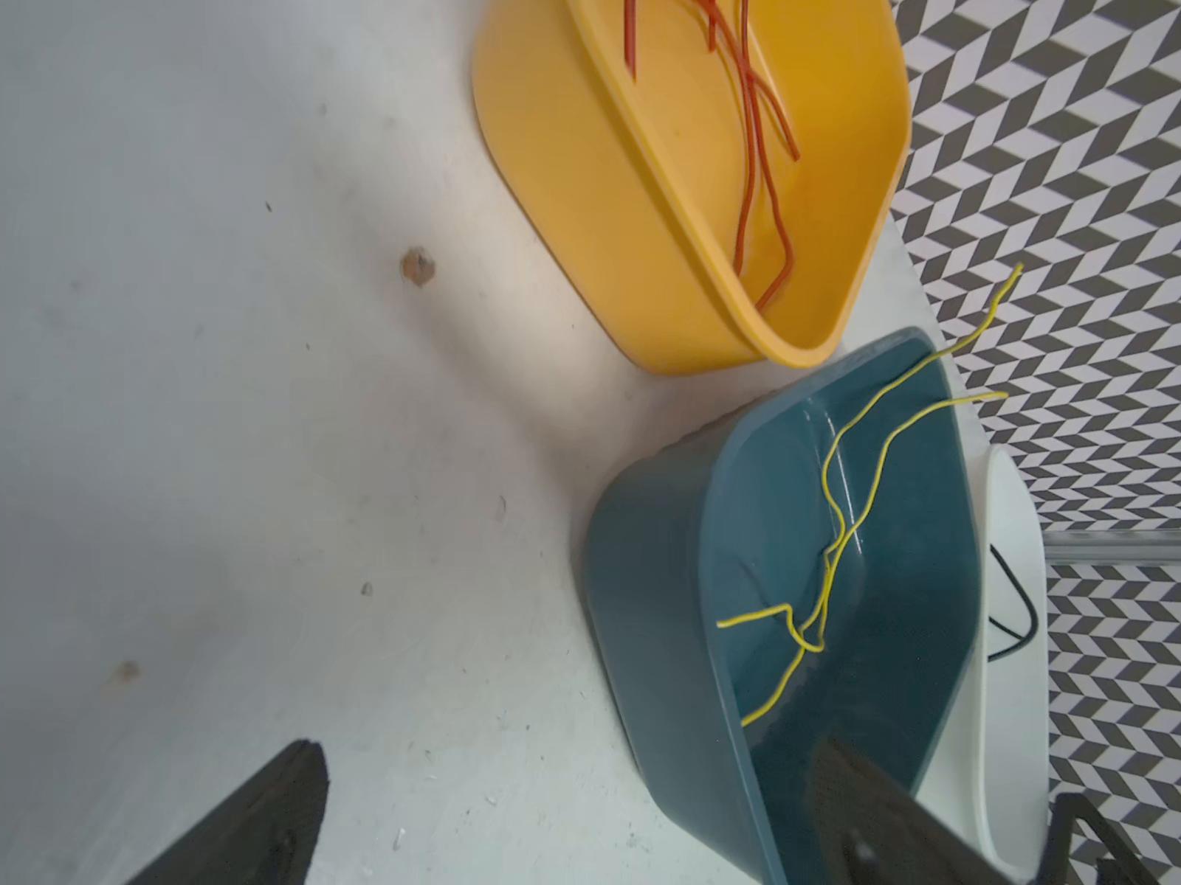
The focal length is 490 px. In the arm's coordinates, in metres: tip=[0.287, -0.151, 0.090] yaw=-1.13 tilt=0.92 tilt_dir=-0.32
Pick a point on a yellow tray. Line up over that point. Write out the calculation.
Yellow tray: at (617, 155)
Going straight down, the gripper lands at: (378, 691)
Error right in the image ≈ 0.038 m
Error up in the image ≈ 0.150 m
Image right, in the arm's axes = (cos(yaw), sin(yaw)) = (cos(-1.13), sin(-1.13)) = (0.427, -0.904)
Image up, in the arm's axes = (-sin(yaw), cos(yaw)) = (0.904, 0.427)
Move = error right · image right + error up · image up = 0.038 · (0.427, -0.904) + 0.150 · (0.904, 0.427) = (0.152, 0.030) m
Goal = tip + move = (0.287, -0.151) + (0.152, 0.030) = (0.439, -0.121) m
Length of the move = √(0.152² + 0.030²) = 0.155 m
Lined up before moving (within 0.02 m)? 0.155 ≥ 0.02, so no
